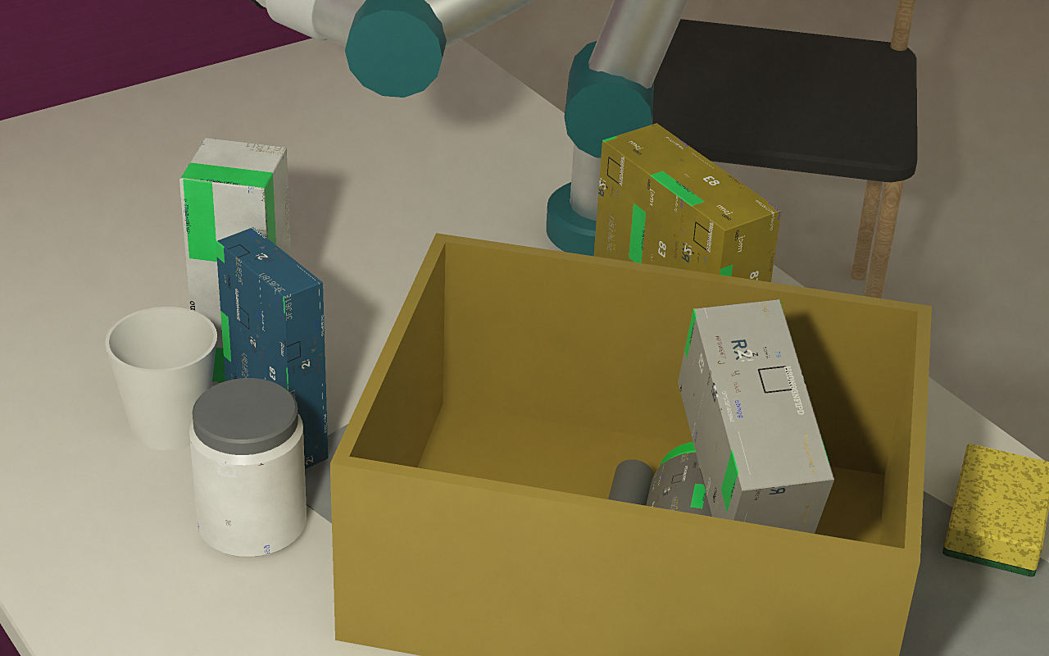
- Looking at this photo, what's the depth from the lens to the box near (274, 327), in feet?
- About 4.7 ft.
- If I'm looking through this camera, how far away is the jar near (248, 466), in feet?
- About 4.5 ft.
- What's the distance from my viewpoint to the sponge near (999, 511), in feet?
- About 4.8 ft.
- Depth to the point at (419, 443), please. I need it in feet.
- About 4.9 ft.
